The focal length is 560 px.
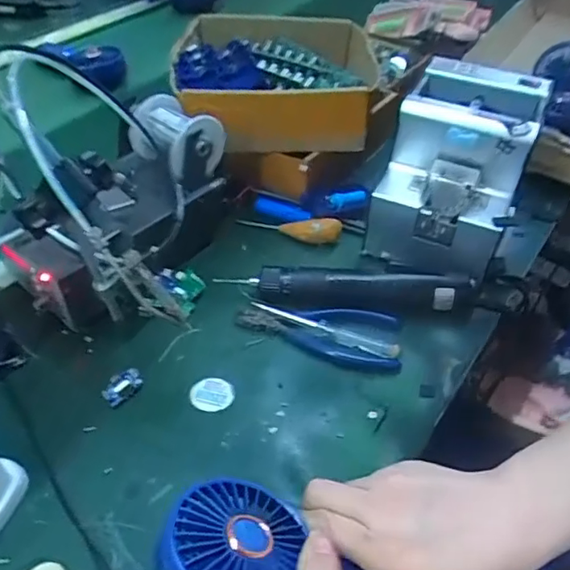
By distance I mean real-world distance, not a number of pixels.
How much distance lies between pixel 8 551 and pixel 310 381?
0.253 metres

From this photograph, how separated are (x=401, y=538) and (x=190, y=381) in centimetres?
23.2

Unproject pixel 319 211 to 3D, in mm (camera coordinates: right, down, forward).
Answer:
(38, -81, 614)

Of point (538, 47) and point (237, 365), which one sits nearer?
point (237, 365)

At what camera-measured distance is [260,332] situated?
510 millimetres

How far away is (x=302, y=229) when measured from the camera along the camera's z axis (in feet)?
1.954

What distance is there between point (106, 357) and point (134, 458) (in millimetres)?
106

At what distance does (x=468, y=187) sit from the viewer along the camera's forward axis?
0.525 meters

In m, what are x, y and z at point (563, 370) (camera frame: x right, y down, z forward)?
(0.434, 0.133, 0.871)

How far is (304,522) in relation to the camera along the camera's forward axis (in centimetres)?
33.7

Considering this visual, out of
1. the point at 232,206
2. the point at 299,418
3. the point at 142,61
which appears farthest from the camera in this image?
the point at 142,61

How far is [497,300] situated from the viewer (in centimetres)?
57.8

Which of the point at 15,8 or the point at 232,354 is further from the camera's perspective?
the point at 15,8

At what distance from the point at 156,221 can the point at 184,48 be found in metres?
0.235

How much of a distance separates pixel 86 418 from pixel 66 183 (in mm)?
195

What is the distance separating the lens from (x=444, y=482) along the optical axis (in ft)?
1.114

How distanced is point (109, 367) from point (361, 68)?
0.490 m

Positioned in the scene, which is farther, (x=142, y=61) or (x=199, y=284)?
(x=142, y=61)

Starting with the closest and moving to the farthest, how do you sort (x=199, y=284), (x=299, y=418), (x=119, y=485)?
1. (x=119, y=485)
2. (x=299, y=418)
3. (x=199, y=284)

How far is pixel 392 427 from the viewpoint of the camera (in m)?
0.449

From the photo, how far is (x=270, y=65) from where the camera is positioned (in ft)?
2.095

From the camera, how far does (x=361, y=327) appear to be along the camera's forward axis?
0.514 meters

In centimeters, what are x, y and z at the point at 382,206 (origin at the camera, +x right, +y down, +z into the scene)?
(9.5, -7.6, 54.2)
